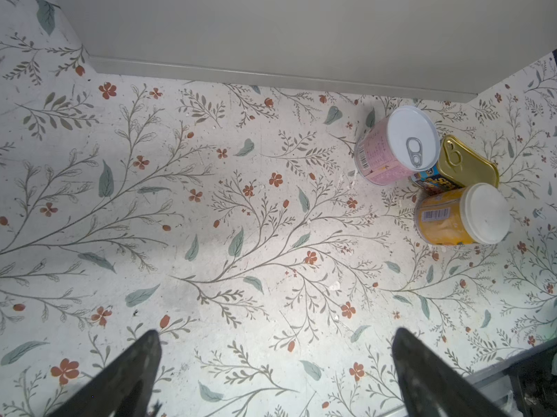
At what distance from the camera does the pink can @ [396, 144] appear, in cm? ~26.3 cm.
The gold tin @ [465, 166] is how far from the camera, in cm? ~30.7 cm.
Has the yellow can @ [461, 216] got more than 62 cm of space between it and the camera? No.
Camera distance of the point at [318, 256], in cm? ~28.1 cm.
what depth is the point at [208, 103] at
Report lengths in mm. ~271 mm.
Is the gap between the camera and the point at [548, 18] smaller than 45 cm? Yes.
